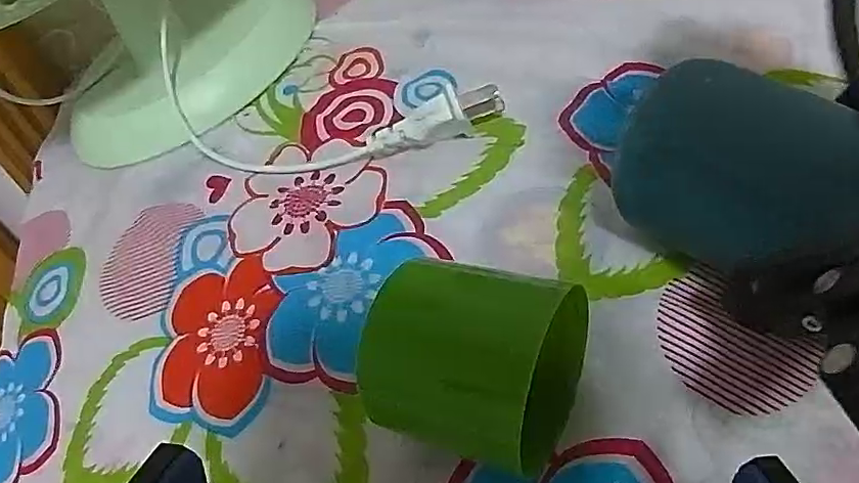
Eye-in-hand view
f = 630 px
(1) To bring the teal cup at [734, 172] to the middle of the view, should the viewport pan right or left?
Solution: Right.
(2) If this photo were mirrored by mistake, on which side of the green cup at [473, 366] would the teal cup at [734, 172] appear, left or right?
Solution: Left.
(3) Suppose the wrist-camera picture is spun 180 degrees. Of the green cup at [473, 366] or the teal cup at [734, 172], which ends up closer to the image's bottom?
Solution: The teal cup.
